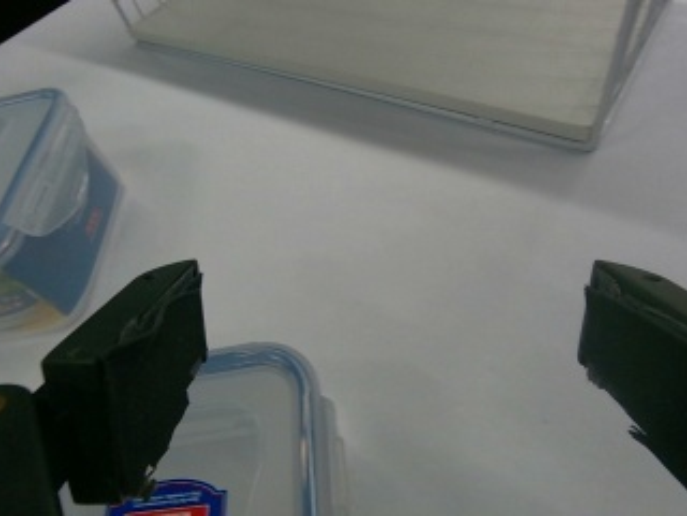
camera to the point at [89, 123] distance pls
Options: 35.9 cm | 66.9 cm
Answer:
35.9 cm
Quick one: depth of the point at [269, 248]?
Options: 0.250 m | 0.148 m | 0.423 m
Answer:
0.250 m
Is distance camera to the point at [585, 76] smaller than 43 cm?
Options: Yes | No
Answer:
Yes
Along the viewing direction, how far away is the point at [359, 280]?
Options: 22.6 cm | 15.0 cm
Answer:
22.6 cm
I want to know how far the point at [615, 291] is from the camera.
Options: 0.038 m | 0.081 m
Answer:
0.081 m
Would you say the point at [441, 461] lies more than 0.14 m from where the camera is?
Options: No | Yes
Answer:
Yes
